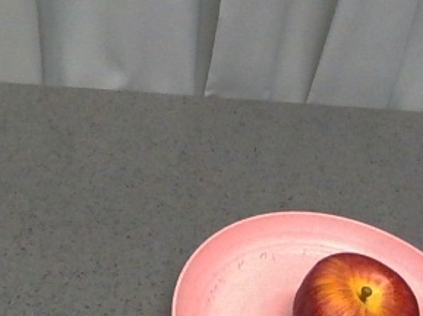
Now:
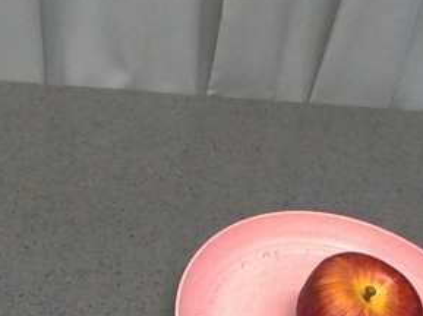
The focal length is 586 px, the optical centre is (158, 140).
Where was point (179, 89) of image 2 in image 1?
[176, 90]
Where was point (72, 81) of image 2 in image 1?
[69, 82]
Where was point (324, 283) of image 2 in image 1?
[320, 283]
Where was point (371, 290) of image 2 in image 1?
[367, 290]
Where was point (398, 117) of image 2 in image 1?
[396, 118]
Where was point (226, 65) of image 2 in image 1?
[223, 65]
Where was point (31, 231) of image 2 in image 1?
[28, 233]
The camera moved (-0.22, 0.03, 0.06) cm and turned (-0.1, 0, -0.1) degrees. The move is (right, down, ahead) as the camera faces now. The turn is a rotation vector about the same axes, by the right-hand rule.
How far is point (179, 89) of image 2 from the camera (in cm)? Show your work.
Same point in image 1: (176, 90)
Lens distortion: small
With the camera's turn undone = (176, 90) rotated by (0.1, 0, 0.1) degrees = (176, 89)
Parallax in x = 176 - 179 = -3 px, too small to triangulate
Depth ≈ 72.3 cm
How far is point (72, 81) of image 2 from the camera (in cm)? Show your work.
Same point in image 1: (69, 82)
Lens distortion: small
With the camera's turn undone = (69, 82) rotated by (0.1, 0, 0.1) degrees = (69, 81)
Parallax in x = 69 - 72 = -3 px, too small to triangulate
Depth ≈ 72.8 cm
